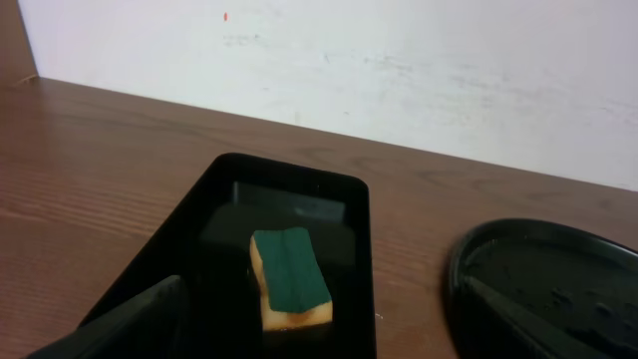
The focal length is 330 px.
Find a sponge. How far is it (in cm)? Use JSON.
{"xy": [295, 298], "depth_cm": 25.3}
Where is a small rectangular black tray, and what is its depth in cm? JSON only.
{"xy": [253, 193], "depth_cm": 40.3}
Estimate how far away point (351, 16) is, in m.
0.519
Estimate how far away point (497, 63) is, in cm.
54.9
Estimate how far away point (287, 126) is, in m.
0.600
